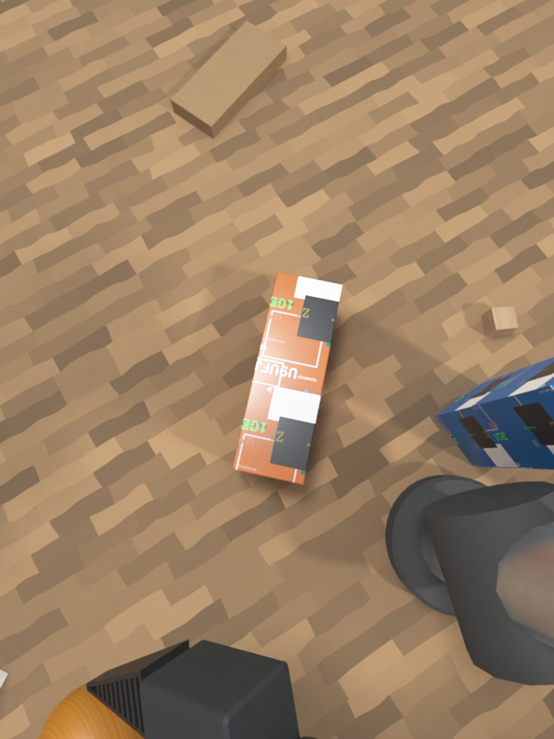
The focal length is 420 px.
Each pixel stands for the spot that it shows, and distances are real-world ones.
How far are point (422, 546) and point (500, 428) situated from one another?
14.6cm

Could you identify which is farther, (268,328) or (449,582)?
(268,328)

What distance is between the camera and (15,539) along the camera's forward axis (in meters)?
0.457

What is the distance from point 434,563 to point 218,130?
1.897ft

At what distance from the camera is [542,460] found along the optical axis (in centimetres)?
34.0

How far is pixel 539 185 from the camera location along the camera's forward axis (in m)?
0.548

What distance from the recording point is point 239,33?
1.877ft

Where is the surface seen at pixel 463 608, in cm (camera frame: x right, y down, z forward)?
(14.1, 18.1, 31.5)

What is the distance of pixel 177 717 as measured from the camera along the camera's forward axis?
0.552ft

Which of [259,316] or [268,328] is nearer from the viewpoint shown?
[268,328]

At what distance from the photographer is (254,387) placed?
41.2cm

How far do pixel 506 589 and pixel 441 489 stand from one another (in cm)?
15.5

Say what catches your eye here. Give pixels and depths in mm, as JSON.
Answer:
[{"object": "cube", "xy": [499, 321], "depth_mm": 481}]

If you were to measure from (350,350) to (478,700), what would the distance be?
387 mm

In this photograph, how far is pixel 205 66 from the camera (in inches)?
22.08

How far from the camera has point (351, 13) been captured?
60.8 centimetres

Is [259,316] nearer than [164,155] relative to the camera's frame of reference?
Yes

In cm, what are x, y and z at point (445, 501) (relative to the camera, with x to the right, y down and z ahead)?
(15.1, 11.8, 37.2)
